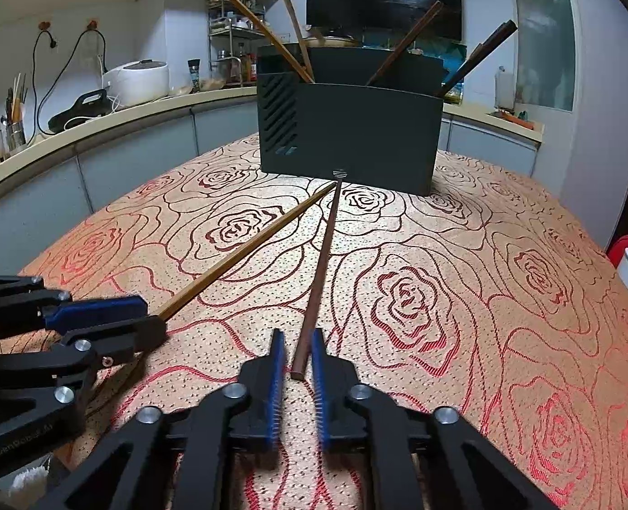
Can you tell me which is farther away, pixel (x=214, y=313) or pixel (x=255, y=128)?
pixel (x=255, y=128)
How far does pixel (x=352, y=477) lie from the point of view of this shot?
7.7 cm
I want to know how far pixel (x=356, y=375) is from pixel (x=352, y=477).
4.1 cm
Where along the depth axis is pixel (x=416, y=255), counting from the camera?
19.6 cm
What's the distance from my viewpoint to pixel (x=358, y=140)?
28.2 cm
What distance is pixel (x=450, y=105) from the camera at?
85.7 cm
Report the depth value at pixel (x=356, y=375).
9.1 cm
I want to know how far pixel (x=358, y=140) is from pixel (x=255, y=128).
100.7 cm
